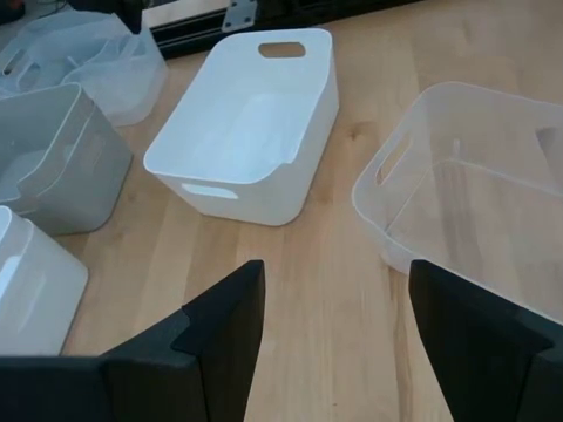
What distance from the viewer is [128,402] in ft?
0.14

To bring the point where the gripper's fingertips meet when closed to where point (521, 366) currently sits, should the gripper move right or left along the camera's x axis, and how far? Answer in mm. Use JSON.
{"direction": "right", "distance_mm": 22}

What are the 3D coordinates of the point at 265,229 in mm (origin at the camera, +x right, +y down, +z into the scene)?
(-15, 18, 371)

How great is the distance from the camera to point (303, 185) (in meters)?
0.36

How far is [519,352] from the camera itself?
0.06 m

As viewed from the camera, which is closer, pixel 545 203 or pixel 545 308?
pixel 545 308

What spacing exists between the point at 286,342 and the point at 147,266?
174mm

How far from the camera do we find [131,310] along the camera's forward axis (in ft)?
1.22

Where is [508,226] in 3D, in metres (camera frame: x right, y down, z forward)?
(0.184, 0.013, 0.296)

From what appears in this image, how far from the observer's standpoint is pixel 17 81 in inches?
21.85

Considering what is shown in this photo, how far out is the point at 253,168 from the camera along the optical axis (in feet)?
1.37

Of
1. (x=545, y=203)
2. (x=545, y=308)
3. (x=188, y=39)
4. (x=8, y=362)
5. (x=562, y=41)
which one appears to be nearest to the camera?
(x=8, y=362)

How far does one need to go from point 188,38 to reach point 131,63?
0.388ft

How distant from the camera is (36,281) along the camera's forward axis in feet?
1.14

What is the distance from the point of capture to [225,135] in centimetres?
44.5

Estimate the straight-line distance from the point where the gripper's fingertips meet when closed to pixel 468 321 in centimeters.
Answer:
4.2

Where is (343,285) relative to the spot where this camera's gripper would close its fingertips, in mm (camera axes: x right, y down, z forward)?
(36, 42, 206)

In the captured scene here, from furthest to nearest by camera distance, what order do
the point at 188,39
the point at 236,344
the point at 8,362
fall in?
the point at 188,39
the point at 236,344
the point at 8,362

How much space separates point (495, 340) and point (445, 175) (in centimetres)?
30.4

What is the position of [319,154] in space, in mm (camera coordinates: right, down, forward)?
(39, -58, 385)

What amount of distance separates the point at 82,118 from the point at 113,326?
216 mm

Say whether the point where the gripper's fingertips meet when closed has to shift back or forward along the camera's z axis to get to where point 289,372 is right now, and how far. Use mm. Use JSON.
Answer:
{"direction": "forward", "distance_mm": 183}

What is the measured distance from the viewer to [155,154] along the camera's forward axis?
358mm

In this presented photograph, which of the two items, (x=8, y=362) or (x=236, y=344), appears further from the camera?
(x=236, y=344)

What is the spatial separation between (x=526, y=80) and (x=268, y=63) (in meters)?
0.27

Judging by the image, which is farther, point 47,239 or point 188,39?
point 188,39

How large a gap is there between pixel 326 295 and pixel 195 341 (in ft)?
0.86
